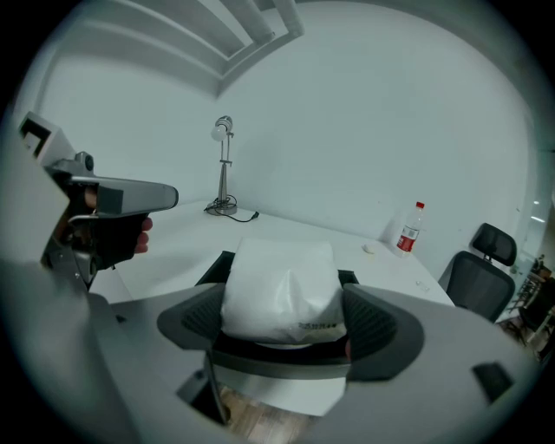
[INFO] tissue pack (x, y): <282, 291>
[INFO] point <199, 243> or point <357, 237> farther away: Point <357, 237>
